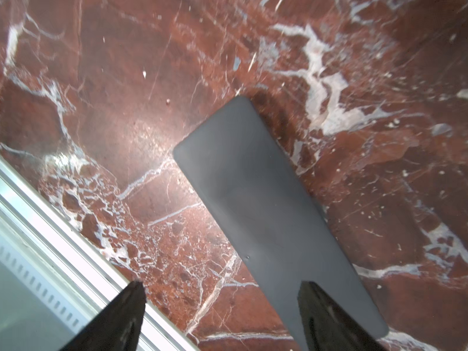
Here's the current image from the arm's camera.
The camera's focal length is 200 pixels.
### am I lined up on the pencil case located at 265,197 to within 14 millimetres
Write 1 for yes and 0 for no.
0

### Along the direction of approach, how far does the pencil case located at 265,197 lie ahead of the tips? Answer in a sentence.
In the gripper's forward direction, the gap from the tips to the pencil case located at 265,197 measures 5.6 centimetres.

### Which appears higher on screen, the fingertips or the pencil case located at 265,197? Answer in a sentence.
In the 2D image, the pencil case located at 265,197 appears higher than the fingertips.

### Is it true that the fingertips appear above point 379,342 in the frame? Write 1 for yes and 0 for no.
1.

